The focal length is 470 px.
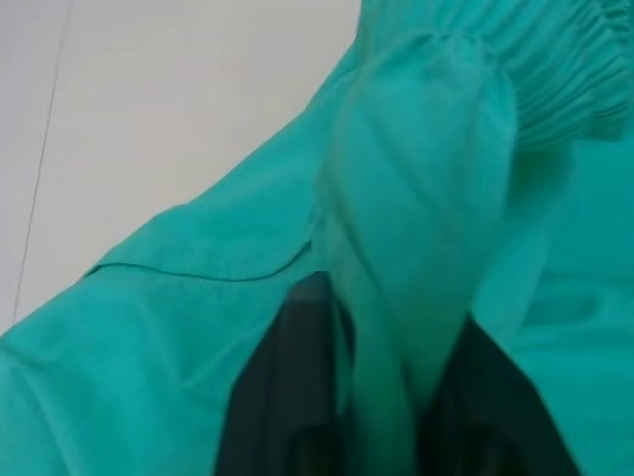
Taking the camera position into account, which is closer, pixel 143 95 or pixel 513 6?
pixel 513 6

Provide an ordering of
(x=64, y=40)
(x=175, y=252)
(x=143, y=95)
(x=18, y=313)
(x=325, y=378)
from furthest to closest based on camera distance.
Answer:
(x=64, y=40) → (x=143, y=95) → (x=18, y=313) → (x=175, y=252) → (x=325, y=378)

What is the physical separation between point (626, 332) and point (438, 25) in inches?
3.92

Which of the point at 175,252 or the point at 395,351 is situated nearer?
the point at 395,351

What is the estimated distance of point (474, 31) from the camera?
0.074 meters

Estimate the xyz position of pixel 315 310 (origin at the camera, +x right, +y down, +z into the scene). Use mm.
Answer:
(0, 10, 67)

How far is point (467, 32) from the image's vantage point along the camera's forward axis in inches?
2.90

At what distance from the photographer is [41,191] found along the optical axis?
0.283 metres

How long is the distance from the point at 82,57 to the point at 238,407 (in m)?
0.371

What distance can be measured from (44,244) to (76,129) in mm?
89

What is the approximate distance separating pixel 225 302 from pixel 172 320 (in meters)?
0.015

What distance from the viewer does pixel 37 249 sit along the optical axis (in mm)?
257

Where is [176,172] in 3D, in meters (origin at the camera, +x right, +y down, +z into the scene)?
(-0.073, -0.035, 0.245)

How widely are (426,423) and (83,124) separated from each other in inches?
12.23

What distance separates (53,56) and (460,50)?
393 millimetres

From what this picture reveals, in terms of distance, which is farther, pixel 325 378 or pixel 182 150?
pixel 182 150

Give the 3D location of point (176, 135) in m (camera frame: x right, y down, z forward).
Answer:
(-0.078, -0.058, 0.262)

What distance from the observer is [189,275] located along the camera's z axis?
0.128 metres

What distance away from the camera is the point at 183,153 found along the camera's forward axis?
0.251m

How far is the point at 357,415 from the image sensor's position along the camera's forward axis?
0.202ft

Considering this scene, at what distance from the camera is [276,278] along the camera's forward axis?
4.77 inches

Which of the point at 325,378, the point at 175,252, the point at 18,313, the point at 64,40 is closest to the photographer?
the point at 325,378

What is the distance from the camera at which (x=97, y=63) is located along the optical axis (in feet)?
1.115
